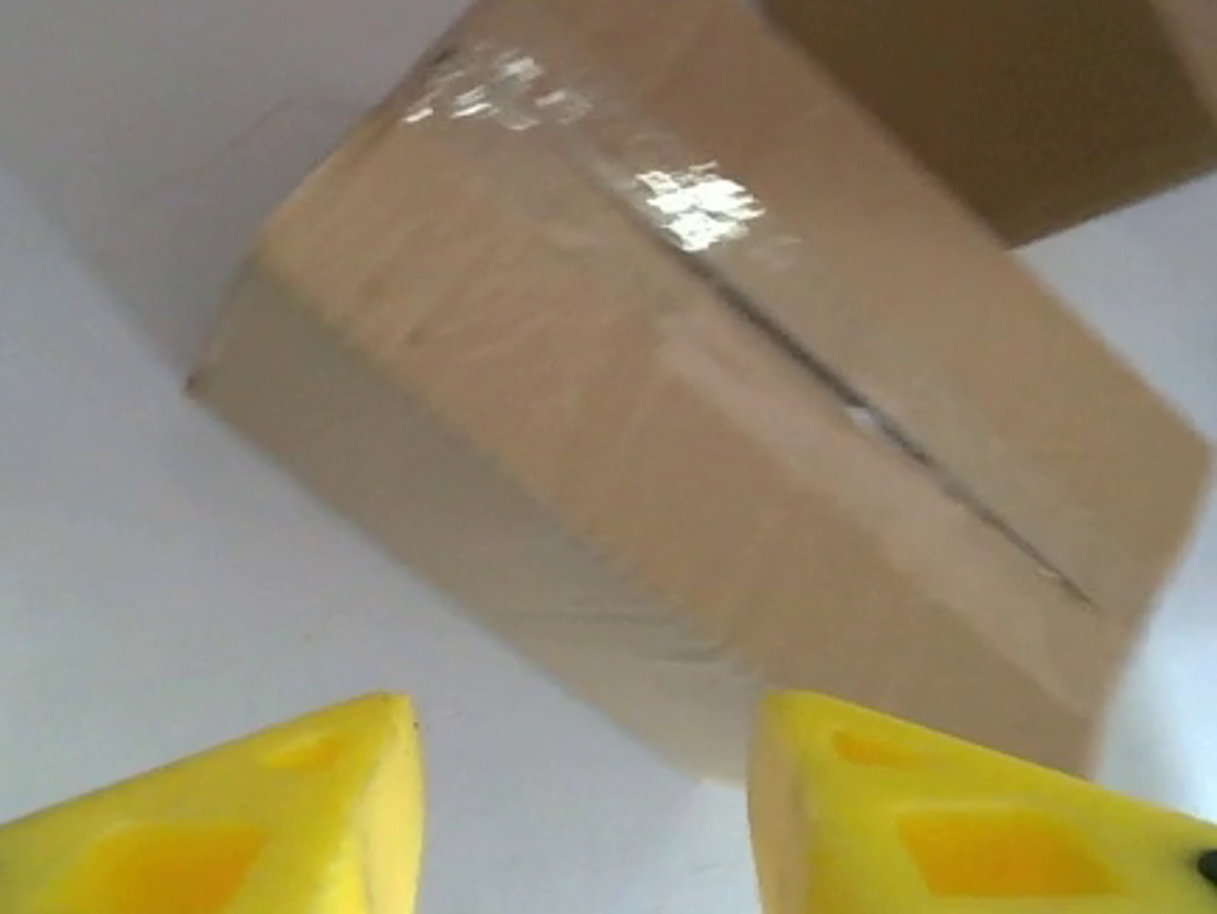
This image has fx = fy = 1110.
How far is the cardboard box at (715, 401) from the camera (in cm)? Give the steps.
True span ≈ 22.3 cm
Edge pixels: (371, 115), (1095, 718)
Span in pixels = √((1095 − 371)² + (718 − 115)²) = 942 px
Distance from the camera = focal length × true span / span in pixels = 1110 × 22.3 / 942 = 26.3 cm
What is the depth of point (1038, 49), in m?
0.386
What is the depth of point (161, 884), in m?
0.071
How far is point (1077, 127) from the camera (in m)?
0.385
